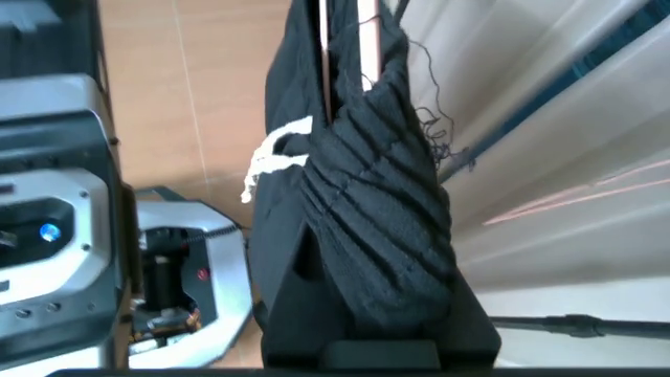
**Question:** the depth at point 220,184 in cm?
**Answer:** 129.0

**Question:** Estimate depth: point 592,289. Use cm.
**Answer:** 72.4

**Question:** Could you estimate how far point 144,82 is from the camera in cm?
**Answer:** 137.4

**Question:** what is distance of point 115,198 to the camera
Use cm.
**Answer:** 39.2

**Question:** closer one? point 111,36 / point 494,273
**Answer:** point 494,273

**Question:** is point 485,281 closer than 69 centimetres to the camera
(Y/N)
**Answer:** N.

